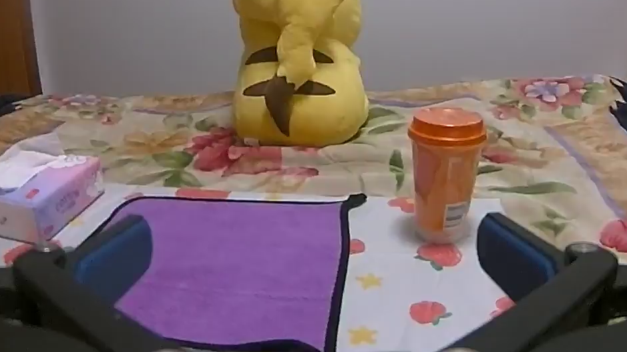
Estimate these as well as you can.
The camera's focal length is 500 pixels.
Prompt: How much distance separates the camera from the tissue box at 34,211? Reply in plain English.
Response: Approximately 48.7 centimetres.

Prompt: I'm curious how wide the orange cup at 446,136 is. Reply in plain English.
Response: About 6.6 centimetres across.

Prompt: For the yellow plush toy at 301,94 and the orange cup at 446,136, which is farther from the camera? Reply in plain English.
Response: Farther: the yellow plush toy

